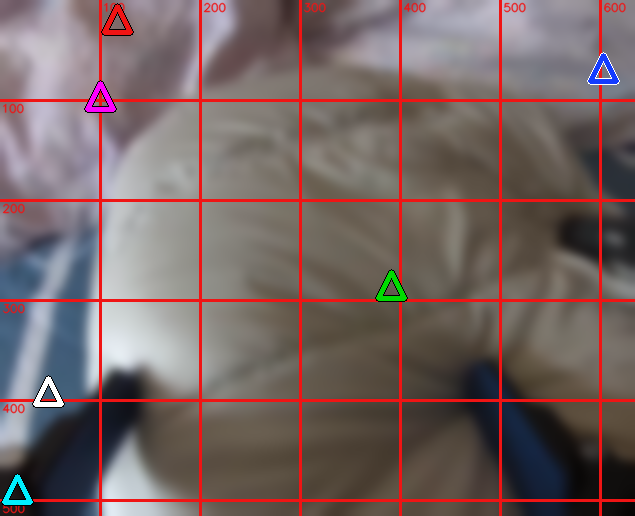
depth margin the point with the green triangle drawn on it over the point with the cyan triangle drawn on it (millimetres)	72
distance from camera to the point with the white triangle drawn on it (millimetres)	213
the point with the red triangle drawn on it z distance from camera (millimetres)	277
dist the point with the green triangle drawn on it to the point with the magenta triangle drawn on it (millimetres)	296
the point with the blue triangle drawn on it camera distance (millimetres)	322
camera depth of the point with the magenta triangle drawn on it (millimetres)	280
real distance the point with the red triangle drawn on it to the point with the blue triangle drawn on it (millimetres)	502
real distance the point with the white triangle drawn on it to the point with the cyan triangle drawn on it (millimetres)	209
